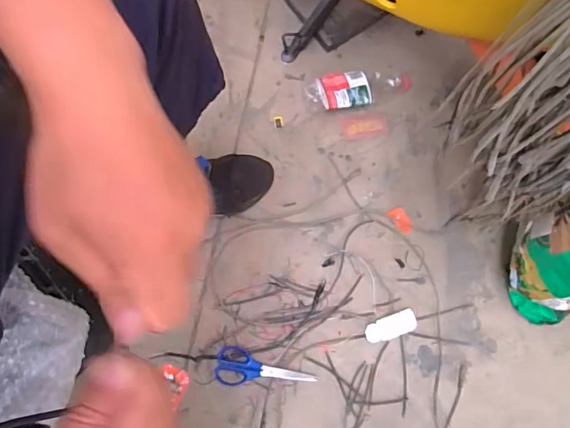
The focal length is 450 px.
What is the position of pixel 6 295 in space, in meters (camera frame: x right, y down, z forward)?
(-0.326, 0.095, 0.517)

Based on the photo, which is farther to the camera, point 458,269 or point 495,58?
point 458,269

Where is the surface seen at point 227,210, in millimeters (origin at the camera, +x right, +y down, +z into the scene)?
(-101, -6, 781)

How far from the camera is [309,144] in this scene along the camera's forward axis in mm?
875

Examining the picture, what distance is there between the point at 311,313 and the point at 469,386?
0.297 m

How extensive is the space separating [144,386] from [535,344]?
0.800 m

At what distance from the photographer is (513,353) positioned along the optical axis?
0.798 m

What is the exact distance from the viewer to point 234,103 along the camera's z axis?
0.880 metres

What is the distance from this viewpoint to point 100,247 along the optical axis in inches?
7.21

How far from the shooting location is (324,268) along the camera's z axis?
2.660ft

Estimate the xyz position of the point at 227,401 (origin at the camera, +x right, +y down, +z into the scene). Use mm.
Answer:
(-96, 309, 741)

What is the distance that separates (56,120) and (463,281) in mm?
785

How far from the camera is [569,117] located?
435 millimetres

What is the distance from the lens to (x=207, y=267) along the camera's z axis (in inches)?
31.41

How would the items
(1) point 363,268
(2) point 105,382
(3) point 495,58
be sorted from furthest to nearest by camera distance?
1. (1) point 363,268
2. (3) point 495,58
3. (2) point 105,382

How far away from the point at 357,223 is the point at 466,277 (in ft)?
0.721

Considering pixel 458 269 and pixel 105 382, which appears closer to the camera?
pixel 105 382

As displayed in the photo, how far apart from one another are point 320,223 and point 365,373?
0.271 m

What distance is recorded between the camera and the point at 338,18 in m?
0.909

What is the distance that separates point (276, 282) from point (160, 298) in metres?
0.613

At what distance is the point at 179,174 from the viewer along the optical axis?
0.678ft

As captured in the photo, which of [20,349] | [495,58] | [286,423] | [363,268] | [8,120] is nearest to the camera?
[8,120]

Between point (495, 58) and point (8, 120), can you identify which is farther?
point (495, 58)
